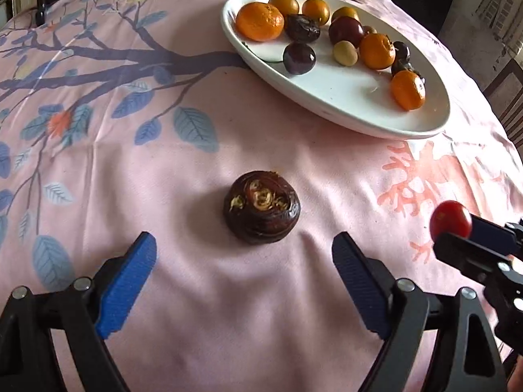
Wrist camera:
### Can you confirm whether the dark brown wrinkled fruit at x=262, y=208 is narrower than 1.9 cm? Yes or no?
No.

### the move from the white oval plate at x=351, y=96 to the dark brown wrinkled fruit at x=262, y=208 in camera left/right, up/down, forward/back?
Left by 8.5 cm, down by 8.1 cm, back by 7.5 cm.

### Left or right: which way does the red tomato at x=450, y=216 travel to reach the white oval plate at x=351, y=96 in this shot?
Left.

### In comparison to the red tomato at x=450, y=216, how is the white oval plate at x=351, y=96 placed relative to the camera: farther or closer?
Farther.

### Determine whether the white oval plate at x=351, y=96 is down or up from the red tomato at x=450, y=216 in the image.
Up.

